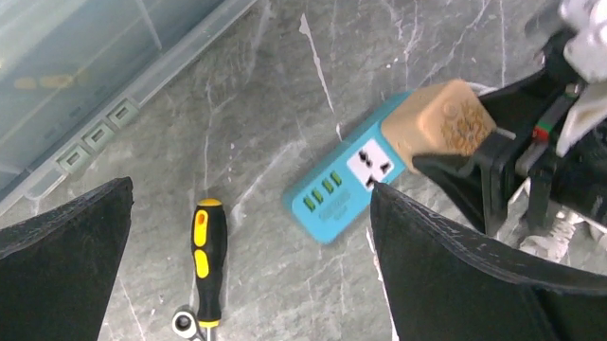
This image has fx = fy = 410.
Operator: Relative to the gripper in the camera image, which side does the tan cube socket leave unoccupied, right or left?
(1) left (2) right
Robot: 1
Operator: Hit the tan cube socket from its right side, as seen in the image: would it move toward the picture's middle?
(1) yes (2) no
Robot: 1
